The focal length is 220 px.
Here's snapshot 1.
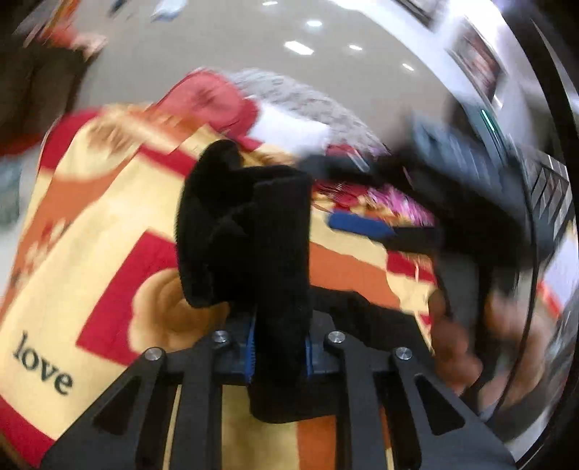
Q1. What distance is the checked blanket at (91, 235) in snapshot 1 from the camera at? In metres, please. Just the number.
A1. 0.168

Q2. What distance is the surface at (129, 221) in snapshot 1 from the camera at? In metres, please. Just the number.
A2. 0.216

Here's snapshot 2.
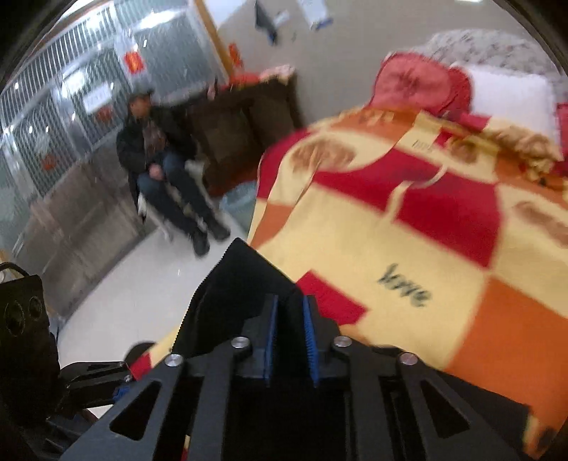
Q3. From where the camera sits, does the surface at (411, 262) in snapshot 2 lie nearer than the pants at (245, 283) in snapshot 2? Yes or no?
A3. No

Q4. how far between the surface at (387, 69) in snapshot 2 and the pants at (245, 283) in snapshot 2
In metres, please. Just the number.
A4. 0.882

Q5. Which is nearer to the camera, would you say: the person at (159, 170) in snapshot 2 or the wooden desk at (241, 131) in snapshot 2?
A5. person

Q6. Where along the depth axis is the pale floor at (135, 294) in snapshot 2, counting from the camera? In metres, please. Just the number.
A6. 1.300

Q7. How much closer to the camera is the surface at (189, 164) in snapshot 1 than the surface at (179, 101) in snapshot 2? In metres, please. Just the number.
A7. 1.022

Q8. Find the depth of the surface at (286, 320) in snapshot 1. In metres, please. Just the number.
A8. 0.082

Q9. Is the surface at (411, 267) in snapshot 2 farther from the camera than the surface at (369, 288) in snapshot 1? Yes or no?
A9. No

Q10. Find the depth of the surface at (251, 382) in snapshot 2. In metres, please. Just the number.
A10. 0.064

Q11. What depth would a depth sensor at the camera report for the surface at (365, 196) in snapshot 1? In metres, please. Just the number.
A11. 0.921

